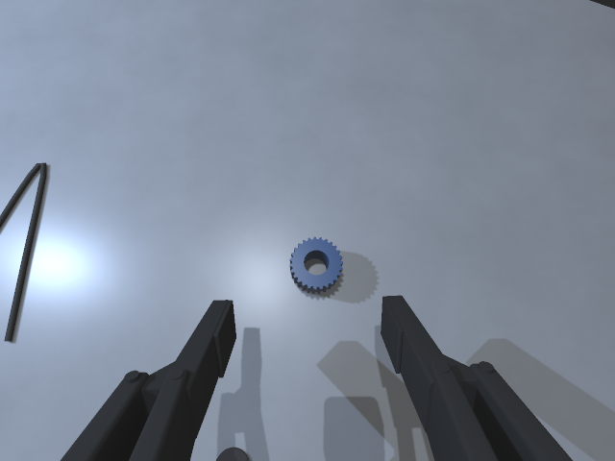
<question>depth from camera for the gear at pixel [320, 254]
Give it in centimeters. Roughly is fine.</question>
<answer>22 centimeters.</answer>
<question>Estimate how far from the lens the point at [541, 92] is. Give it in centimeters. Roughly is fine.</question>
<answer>29 centimeters.</answer>
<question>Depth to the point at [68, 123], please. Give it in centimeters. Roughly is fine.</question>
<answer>27 centimeters.</answer>
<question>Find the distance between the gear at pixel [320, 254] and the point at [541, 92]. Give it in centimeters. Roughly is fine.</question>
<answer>26 centimeters.</answer>
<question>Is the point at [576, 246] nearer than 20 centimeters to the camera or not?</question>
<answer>Nope.</answer>
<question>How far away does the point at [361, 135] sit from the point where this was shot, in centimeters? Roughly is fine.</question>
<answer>27 centimeters.</answer>
